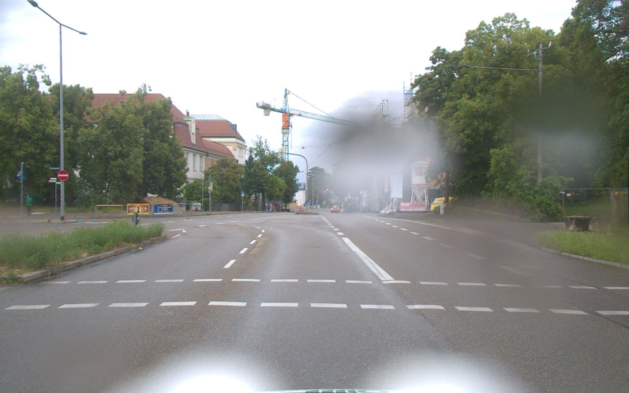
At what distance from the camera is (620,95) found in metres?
16.8

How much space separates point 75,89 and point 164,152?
1099 cm

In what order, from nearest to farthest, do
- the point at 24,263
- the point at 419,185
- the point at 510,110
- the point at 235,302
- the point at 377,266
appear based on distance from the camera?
the point at 235,302 < the point at 24,263 < the point at 377,266 < the point at 510,110 < the point at 419,185

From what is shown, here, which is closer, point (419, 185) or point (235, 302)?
point (235, 302)

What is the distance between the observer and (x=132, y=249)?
15.5 m

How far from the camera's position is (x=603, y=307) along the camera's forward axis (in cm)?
789

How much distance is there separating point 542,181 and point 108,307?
103 feet

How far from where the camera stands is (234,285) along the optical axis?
29.7ft

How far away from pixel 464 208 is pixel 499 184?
23.8ft

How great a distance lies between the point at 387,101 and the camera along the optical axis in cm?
7547

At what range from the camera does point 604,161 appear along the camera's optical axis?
68.4ft

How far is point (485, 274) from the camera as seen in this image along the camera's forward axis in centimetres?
1105

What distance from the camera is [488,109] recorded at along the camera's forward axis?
3812 centimetres

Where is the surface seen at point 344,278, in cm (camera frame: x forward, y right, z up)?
(989, 46, -153)

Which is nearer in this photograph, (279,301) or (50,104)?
(279,301)

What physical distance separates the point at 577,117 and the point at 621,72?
214cm

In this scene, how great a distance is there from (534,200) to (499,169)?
10.3 feet

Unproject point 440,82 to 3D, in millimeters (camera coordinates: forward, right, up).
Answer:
(44820, 10228, 8981)

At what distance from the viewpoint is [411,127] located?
174 ft

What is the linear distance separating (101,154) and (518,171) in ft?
118

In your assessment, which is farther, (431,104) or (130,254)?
(431,104)

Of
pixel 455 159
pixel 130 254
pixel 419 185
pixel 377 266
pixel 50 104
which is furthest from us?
pixel 419 185

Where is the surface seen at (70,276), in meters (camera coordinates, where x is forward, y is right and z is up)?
(11.66, -5.50, -1.76)
